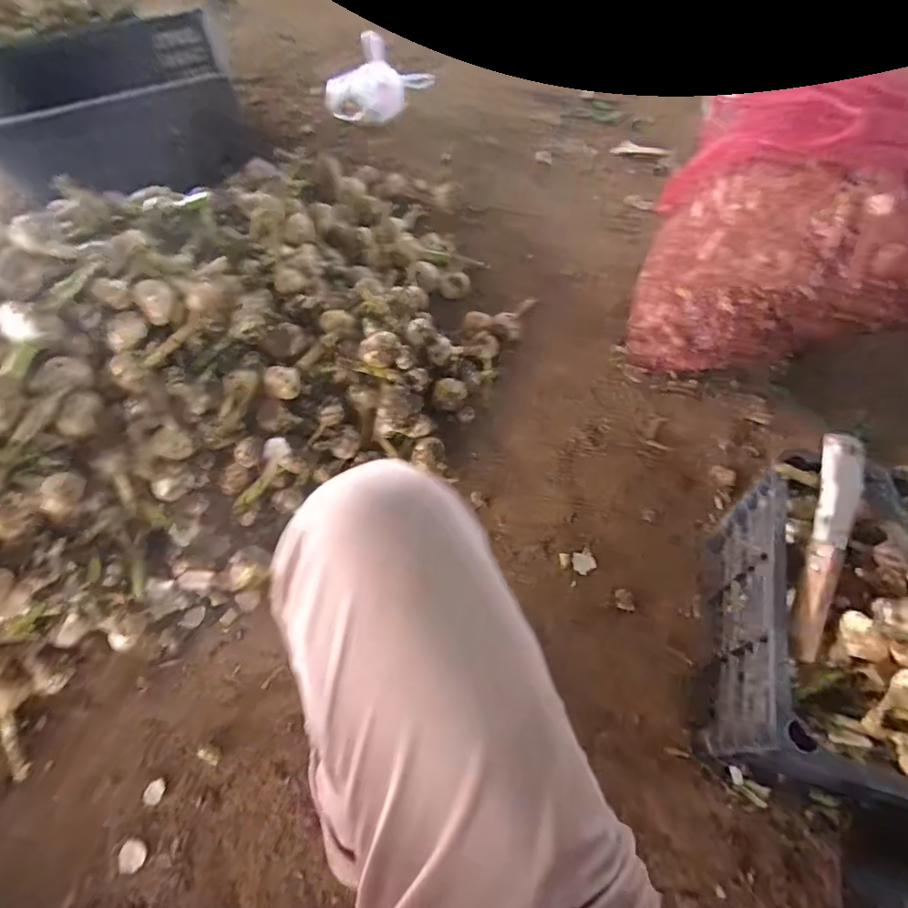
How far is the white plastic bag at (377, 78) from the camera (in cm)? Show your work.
Endpoints: (384, 41), (330, 113)
Actual size ≈ 22.3 cm
Size in the image = √((384 - 330)² + (113 - 41)²) = 90 px
Focal length ≈ 520 px
Depth = focal length × actual size / size in the image = 520 × 22.3 / 90 = 128.8 cm
